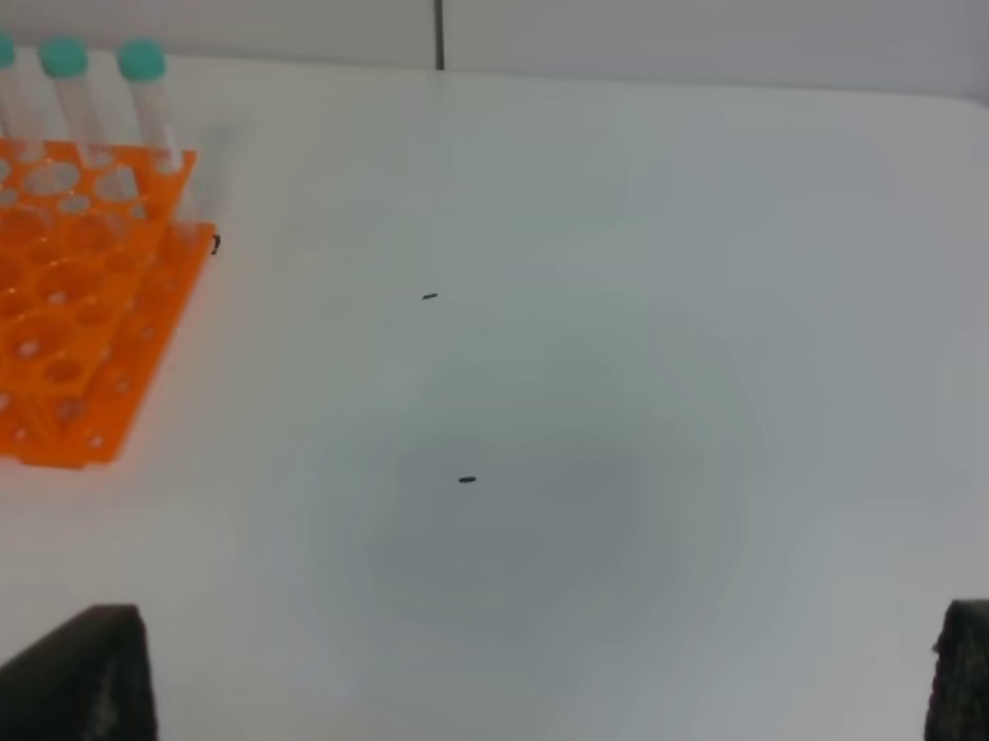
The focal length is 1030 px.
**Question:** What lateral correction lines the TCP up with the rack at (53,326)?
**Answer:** 20.0 cm left, more or less.

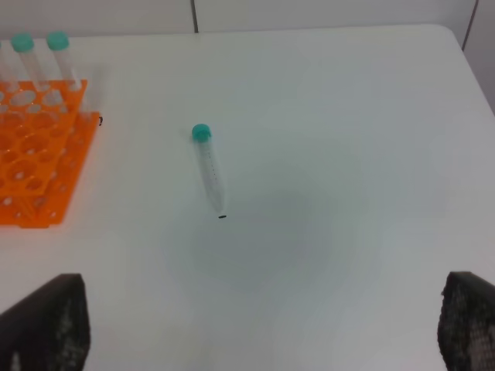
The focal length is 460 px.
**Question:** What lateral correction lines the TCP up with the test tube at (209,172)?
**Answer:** 4.2 cm left, more or less.

